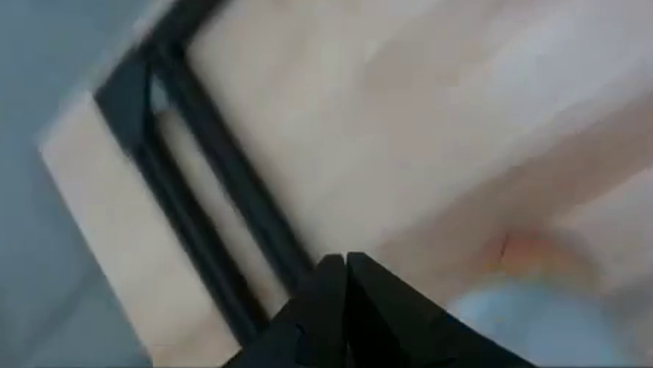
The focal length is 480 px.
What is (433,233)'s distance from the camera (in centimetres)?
28.1

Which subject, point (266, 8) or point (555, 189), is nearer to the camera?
point (555, 189)

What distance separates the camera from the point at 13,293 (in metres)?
1.96

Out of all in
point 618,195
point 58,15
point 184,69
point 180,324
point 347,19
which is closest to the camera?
point 618,195

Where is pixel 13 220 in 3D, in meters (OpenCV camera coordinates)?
(-1.295, 0.148, 1.884)

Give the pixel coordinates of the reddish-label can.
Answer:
(530, 327)

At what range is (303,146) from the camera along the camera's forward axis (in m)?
0.31

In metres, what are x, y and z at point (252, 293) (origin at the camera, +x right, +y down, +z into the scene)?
(-0.053, 0.077, 0.332)

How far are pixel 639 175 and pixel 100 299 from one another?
1.83 metres

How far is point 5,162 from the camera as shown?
1.87m

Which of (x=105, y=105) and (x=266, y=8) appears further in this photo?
(x=105, y=105)

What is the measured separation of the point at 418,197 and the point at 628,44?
0.413 feet

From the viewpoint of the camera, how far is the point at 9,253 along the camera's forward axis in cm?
193.9

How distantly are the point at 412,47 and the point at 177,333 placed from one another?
275 millimetres

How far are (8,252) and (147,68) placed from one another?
2.07 m

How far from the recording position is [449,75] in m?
0.27

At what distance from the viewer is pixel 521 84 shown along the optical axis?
253mm

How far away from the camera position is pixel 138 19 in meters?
0.34
